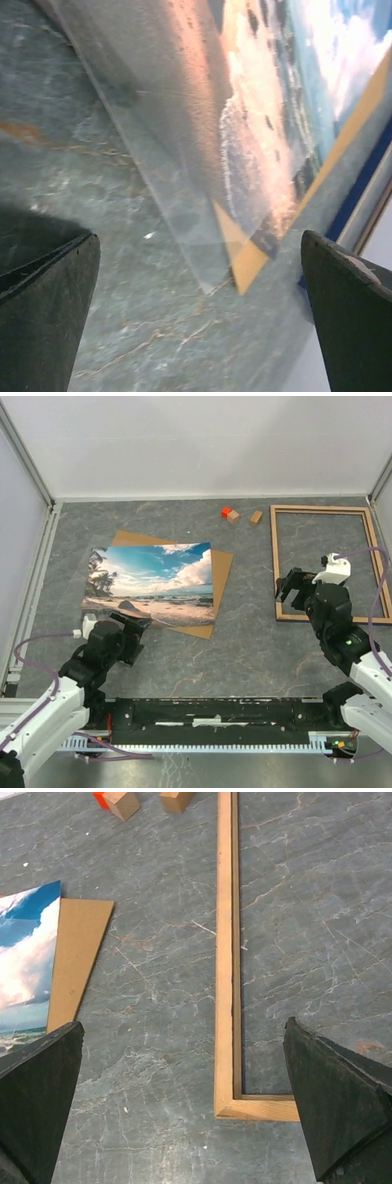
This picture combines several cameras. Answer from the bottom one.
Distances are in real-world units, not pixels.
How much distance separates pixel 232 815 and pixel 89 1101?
33.4 centimetres

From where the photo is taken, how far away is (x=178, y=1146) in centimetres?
29.5

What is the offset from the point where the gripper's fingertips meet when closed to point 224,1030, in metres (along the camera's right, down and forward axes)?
(0.029, 0.018, 0.150)

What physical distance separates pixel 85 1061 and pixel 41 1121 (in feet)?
0.82

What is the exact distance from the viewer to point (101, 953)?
0.39 meters

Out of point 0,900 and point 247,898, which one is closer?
point 247,898

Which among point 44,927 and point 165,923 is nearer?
point 165,923

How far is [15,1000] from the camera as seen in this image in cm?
39.1

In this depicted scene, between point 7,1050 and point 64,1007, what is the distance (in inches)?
3.02

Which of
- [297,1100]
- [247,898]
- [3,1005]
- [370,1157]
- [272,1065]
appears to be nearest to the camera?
[370,1157]

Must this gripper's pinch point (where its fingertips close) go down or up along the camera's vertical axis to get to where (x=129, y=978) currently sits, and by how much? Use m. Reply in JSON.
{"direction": "up", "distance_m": 0.027}

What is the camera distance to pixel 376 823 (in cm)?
35.3

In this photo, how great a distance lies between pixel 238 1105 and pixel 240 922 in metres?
0.18

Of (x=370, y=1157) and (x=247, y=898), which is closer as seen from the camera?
(x=370, y=1157)

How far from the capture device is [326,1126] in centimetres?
10.5

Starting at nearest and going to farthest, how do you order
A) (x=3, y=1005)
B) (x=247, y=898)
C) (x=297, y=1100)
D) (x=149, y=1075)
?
(x=297, y=1100)
(x=149, y=1075)
(x=247, y=898)
(x=3, y=1005)

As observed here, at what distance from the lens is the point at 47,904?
43.0 centimetres

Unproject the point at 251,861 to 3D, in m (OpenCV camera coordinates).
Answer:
(0.059, -0.135, 0.378)

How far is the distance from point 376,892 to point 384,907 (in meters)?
0.02

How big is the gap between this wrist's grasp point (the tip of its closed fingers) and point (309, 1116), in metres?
0.06

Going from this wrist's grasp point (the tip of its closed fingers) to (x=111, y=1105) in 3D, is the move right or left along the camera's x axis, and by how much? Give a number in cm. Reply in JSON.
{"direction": "left", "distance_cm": 7.2}

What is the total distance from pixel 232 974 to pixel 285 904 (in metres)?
0.10

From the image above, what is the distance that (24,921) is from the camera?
1.420ft

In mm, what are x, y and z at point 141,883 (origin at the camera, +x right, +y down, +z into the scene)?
(-63, -122, 409)

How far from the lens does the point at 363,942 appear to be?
1.031ft

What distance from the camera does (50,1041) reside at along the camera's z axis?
0.12m

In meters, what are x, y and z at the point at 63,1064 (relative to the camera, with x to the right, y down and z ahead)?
(-0.047, 0.027, 0.123)
